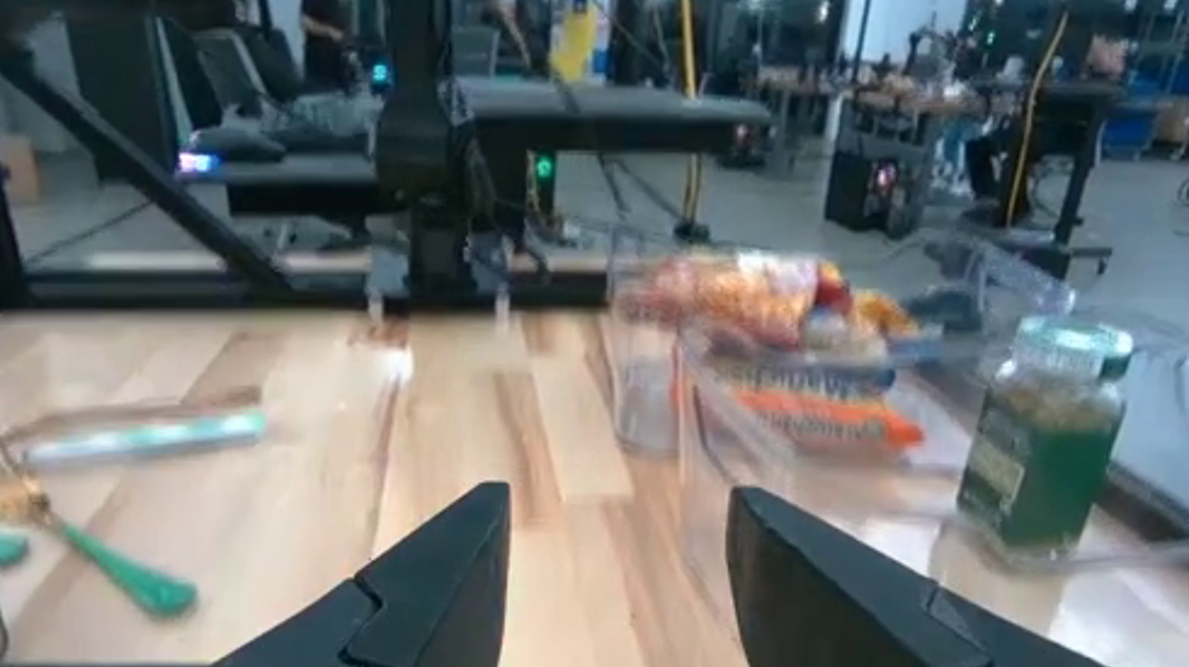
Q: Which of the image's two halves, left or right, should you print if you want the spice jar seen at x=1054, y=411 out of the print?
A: Left
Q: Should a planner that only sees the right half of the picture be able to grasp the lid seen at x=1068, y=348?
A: Yes
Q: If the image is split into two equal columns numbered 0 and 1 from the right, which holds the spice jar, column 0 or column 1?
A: Column 0
